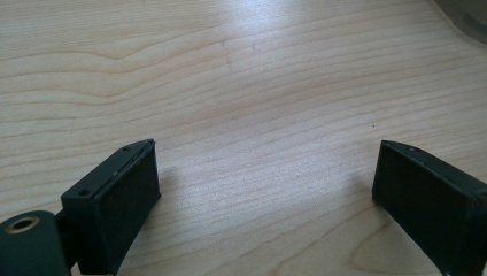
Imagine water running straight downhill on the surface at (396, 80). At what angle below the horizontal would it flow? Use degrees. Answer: 0 deg
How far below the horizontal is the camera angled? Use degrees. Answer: 63 deg
